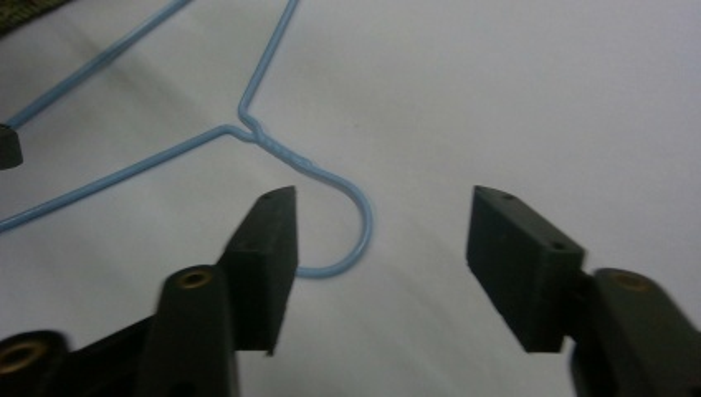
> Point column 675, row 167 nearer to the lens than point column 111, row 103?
yes
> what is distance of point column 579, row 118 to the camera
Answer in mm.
188
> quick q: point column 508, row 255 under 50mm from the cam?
no
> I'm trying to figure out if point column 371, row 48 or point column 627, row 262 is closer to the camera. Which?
point column 627, row 262
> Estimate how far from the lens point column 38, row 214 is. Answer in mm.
179
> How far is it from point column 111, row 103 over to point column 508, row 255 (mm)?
226
